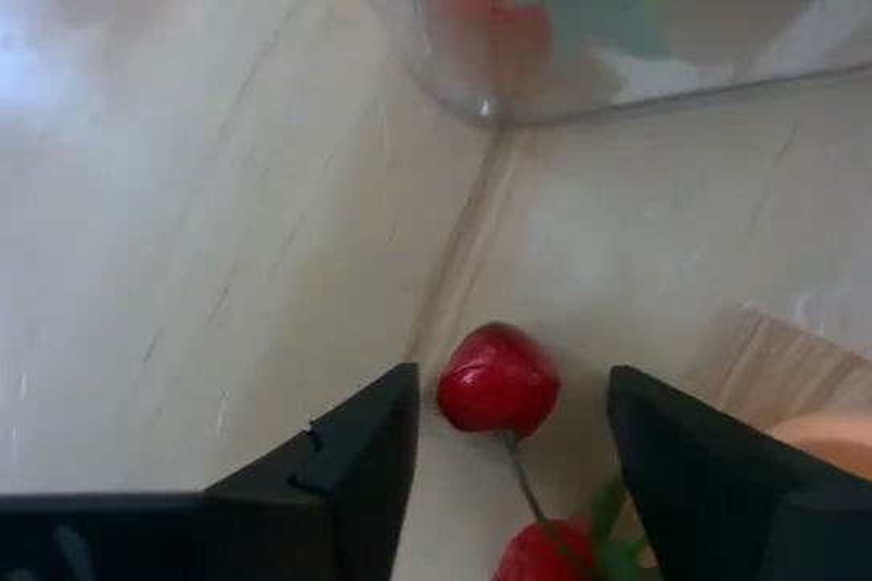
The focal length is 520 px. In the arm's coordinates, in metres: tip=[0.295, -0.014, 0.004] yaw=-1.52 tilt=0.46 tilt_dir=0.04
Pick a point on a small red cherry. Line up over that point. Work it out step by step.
Small red cherry: pixel (496, 383)
Spot straight below the gripper: (516, 387)
Error right in the image: about -0.005 m
Error up in the image: about 0.001 m
Image right, in the arm's axes = (cos(yaw), sin(yaw)) = (cos(-1.52), sin(-1.52)) = (0.051, -0.999)
Image up, in the arm's axes = (-sin(yaw), cos(yaw)) = (0.999, 0.051)
Move = error right * image right + error up * image up = -0.005 * (0.051, -0.999) + 0.001 * (0.999, 0.051) = (0.001, 0.005) m
New position = tip + move = (0.295, -0.014) + (0.001, 0.005) = (0.296, -0.009) m
Length of the move = sqrt(0.001^2 + 0.005^2) = 0.005 m
Lined up to begin with (within 0.02 m)? 0.005 < 0.02, so yes
